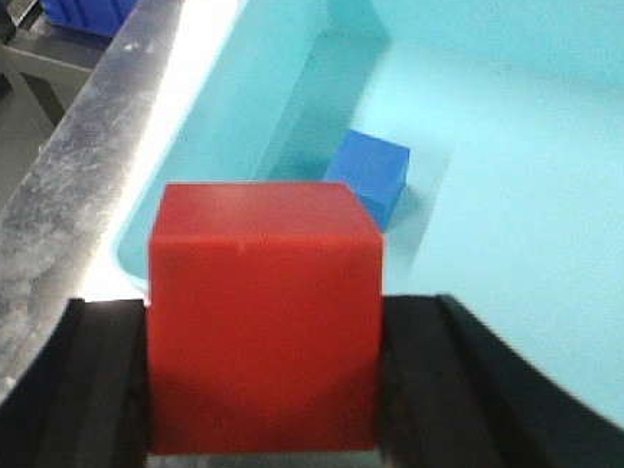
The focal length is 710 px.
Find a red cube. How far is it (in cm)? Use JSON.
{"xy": [265, 313], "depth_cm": 10.2}
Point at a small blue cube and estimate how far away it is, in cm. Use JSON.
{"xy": [371, 173], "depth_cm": 35.1}
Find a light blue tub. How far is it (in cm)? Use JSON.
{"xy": [546, 16], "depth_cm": 38.0}
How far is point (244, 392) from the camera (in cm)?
10.5
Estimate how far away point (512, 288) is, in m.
0.346
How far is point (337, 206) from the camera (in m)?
0.117
